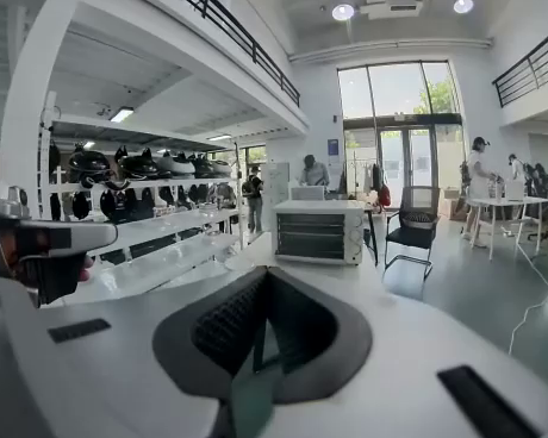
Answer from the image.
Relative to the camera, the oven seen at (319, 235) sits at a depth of eighty-seven centimetres.
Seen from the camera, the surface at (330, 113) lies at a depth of four hundred sixty-three centimetres.
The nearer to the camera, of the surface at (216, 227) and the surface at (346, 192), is the surface at (216, 227).
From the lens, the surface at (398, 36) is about two hundred eighty-three centimetres away.
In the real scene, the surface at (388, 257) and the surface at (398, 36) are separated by five hundred eighty centimetres, point to point.
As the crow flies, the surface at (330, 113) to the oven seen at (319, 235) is five hundred thirteen centimetres.
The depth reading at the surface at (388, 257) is two hundred fifty-three centimetres.
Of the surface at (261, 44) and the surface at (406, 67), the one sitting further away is the surface at (406, 67).
